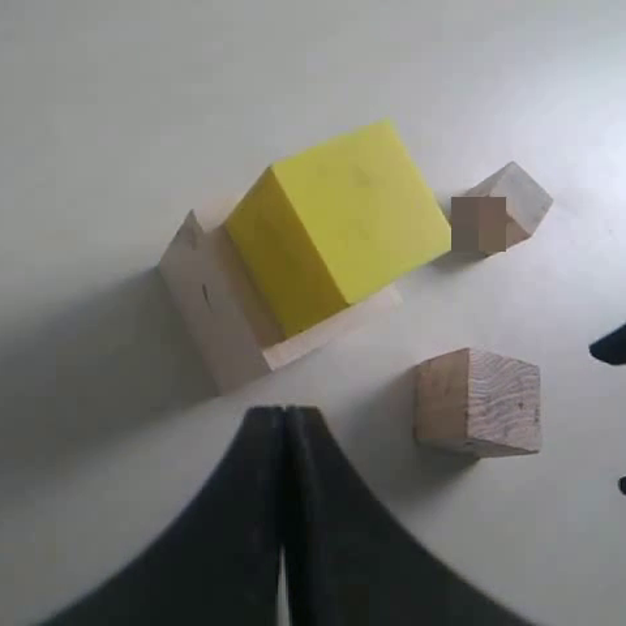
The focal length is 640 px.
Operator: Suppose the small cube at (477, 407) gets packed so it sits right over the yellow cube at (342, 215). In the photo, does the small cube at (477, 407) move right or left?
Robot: left
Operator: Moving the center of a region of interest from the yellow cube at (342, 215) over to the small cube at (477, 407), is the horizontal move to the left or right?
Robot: right
